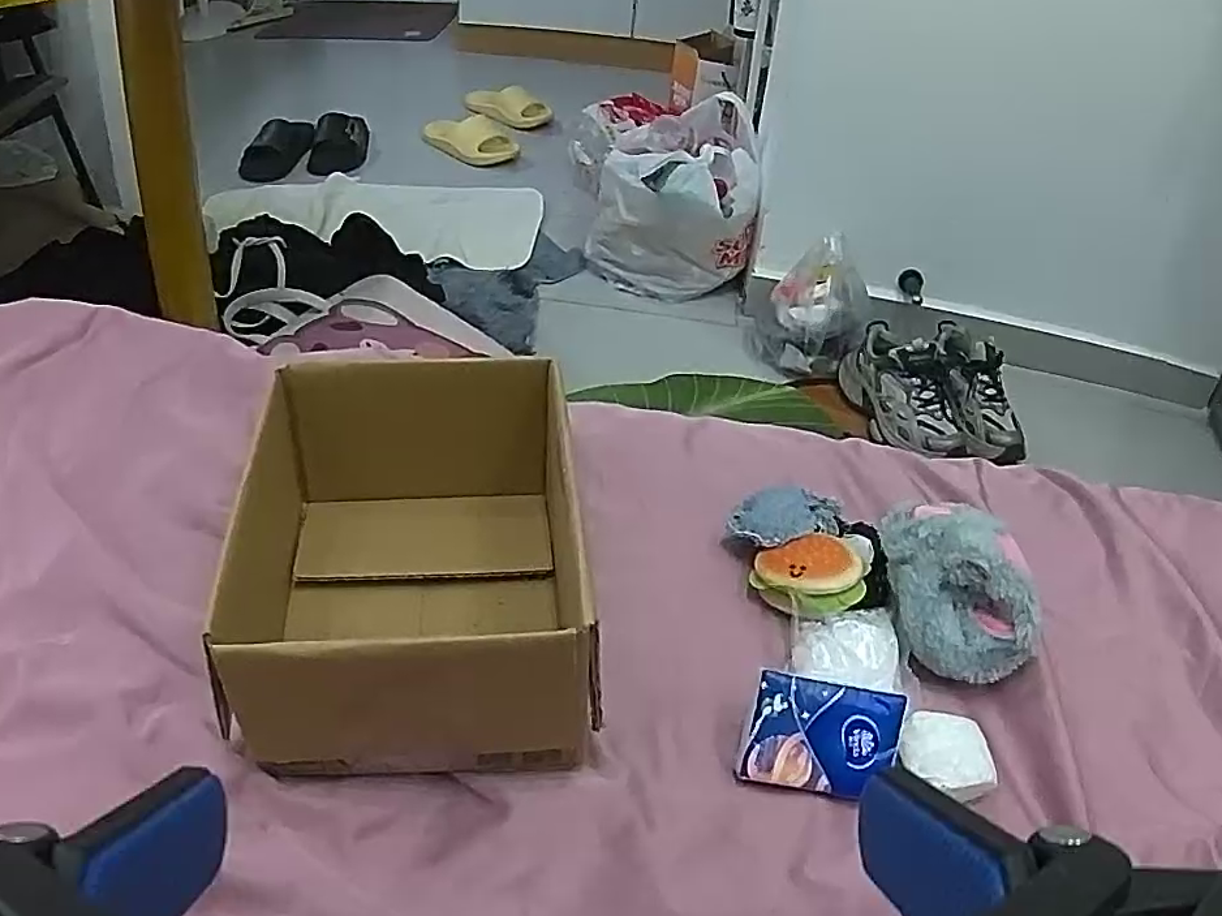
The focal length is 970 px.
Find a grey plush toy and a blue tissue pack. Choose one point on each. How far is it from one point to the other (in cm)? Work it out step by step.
Grey plush toy: at (964, 596), depth ≈ 45.8 cm
Blue tissue pack: at (820, 736), depth ≈ 41.8 cm
Gap across the image ≈ 10.7 cm
Depth gap = 45.8 - 41.8 = 4.0 cm
Distance = √(gap across the image² + depth gap²) = √(10.7² + 4.0²) = 11.4 cm
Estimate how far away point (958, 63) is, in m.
1.20
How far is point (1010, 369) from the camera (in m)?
1.50
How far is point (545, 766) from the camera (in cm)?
42.5
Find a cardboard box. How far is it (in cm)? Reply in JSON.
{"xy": [378, 577], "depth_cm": 50.2}
